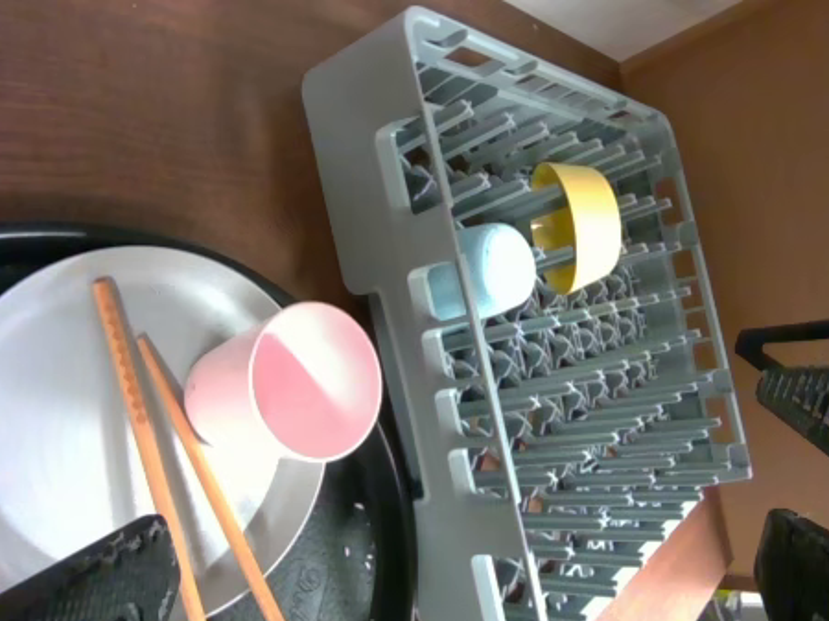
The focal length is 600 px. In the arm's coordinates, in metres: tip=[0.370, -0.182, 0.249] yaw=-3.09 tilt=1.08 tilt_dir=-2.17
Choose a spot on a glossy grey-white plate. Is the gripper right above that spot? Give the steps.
Glossy grey-white plate: at (30, 452)
Going straight down, the gripper lands at: (25, 531)
Gap right in the picture ≈ -0.005 m
Gap up in the picture ≈ 0.033 m
Picture right, in the arm's axes = (cos(yaw), sin(yaw)) = (cos(-3.09), sin(-3.09)) = (-0.999, -0.052)
Picture up, in the arm's axes = (-sin(yaw), cos(yaw)) = (0.052, -0.999)
Move = gap right × picture right + gap up × picture up = -0.005 × (-0.999, -0.052) + 0.033 × (0.052, -0.999) = (0.007, -0.033) m
New position = tip + move = (0.370, -0.182) + (0.007, -0.033) = (0.377, -0.215) m
Distance to move = √(0.007² + (-0.033)²) = 0.034 m
Lined up (within 0.02 m)? 0.034 ≥ 0.02, so no
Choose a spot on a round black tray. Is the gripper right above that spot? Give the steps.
Round black tray: at (345, 574)
Going straight down, the gripper lands at: (25, 531)
Gap right in the picture ≈ 0.178 m
Gap up in the picture ≈ -0.023 m
Picture right, in the arm's axes = (cos(yaw), sin(yaw)) = (cos(-3.09), sin(-3.09)) = (-0.999, -0.052)
Picture up, in the arm's axes = (-sin(yaw), cos(yaw)) = (0.052, -0.999)
Move = gap right × picture right + gap up × picture up = 0.178 × (-0.999, -0.052) + (-0.023) × (0.052, -0.999) = (-0.179, 0.014) m
New position = tip + move = (0.370, -0.182) + (-0.179, 0.014) = (0.191, -0.168) m
Distance to move = √((-0.179)² + 0.014²) = 0.180 m
Lined up (within 0.02 m)? 0.180 ≥ 0.02, so no
